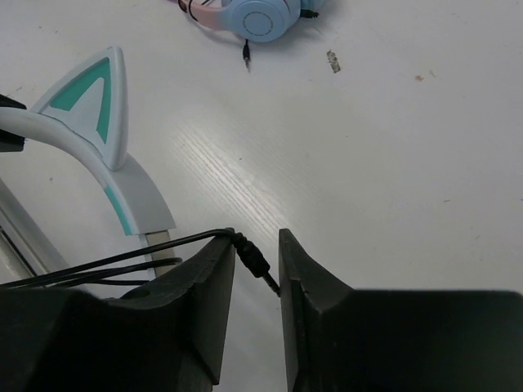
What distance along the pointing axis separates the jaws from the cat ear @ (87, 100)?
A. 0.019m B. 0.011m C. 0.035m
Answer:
C. 0.035m
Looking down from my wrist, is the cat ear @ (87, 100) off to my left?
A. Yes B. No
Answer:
A. Yes
